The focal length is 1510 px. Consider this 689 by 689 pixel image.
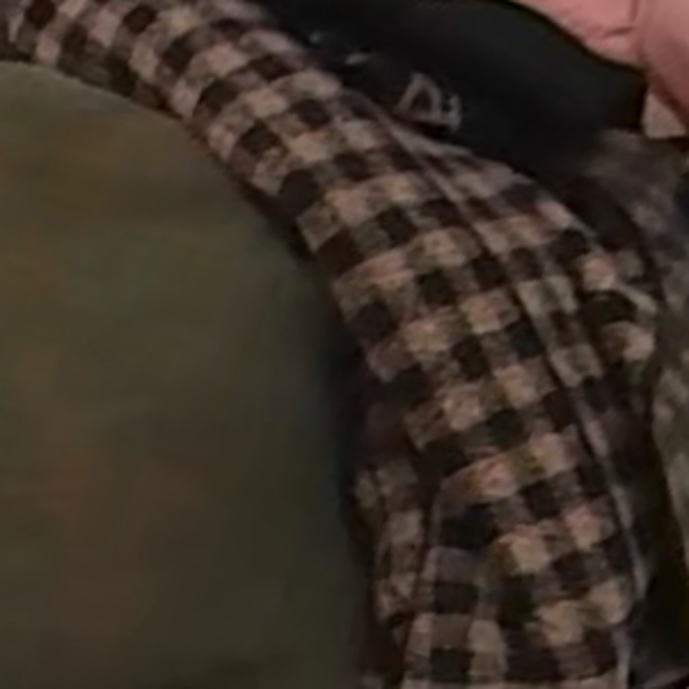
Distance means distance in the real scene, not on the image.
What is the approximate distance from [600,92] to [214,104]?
217mm

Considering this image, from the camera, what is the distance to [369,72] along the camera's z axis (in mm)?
597

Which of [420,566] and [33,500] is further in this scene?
[420,566]

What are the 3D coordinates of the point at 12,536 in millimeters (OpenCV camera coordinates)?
(-99, 57, 442)

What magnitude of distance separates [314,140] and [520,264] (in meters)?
0.087

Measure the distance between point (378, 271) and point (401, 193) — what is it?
32 mm

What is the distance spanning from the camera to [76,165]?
0.550 meters

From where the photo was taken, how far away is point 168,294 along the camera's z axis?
1.634ft

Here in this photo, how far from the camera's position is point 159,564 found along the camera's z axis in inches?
18.81

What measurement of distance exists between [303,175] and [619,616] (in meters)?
0.189

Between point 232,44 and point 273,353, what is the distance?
0.125 meters

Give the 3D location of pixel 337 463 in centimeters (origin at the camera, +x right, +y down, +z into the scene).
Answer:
(-0.3, 4.3, 55.0)

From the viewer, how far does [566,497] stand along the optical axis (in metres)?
0.519

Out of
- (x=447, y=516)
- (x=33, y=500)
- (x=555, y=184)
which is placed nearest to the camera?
(x=33, y=500)

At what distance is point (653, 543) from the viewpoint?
54.6 cm

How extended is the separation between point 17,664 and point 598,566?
0.666 feet

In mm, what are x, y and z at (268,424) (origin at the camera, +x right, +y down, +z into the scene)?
(-26, 28, 523)

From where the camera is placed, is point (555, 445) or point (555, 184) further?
point (555, 184)

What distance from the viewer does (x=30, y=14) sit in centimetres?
62.3

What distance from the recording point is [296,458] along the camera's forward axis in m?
0.534

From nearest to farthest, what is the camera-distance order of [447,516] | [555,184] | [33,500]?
[33,500] < [447,516] < [555,184]

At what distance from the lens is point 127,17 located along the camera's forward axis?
0.583 metres
